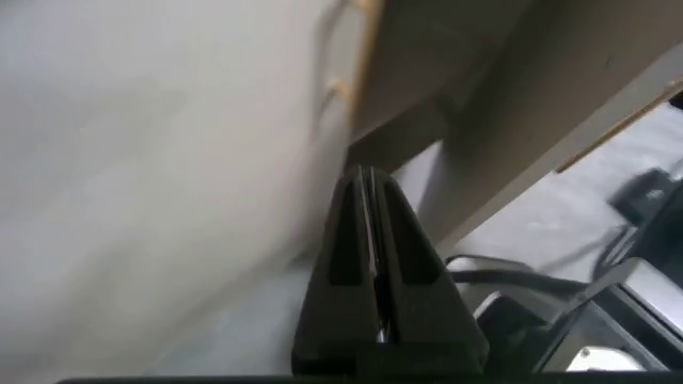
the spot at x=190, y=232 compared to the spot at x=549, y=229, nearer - The spot at x=190, y=232.
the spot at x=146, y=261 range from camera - 0.385 meters.
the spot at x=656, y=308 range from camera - 0.390 meters.
